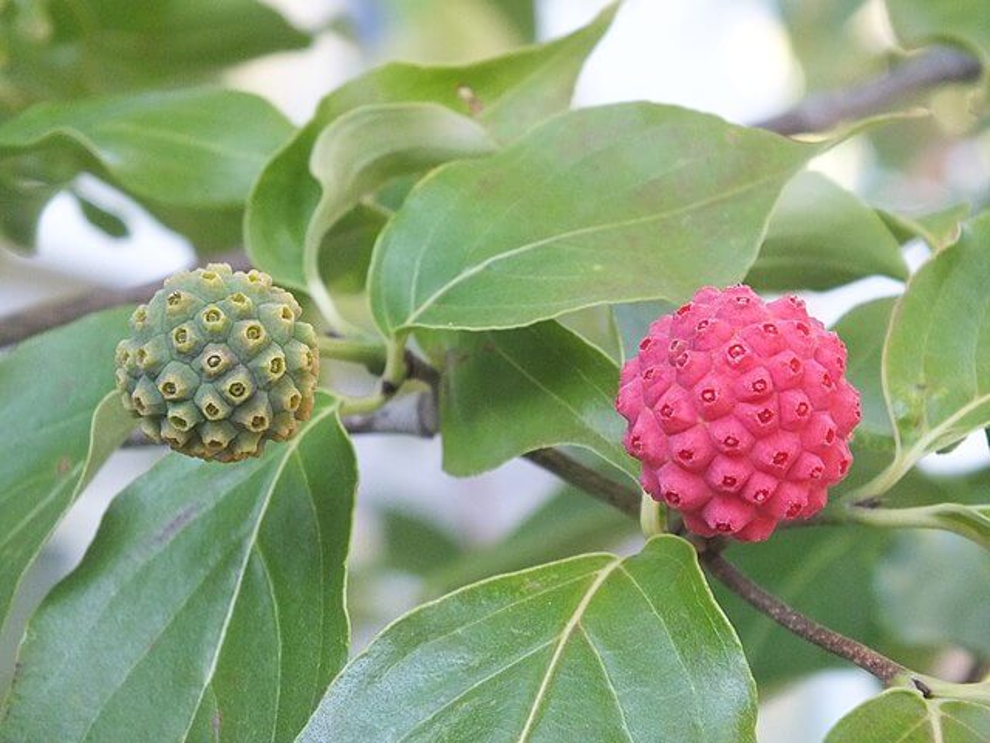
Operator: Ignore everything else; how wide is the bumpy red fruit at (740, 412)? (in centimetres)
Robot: 2.2
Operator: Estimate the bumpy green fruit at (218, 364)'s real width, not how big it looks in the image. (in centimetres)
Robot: 1.8
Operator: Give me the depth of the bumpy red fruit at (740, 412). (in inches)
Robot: 6.7
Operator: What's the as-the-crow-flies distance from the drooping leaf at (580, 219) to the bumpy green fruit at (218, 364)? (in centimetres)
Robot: 4.0
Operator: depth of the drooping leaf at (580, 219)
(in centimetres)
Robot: 19.0
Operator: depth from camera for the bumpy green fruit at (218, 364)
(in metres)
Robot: 0.171
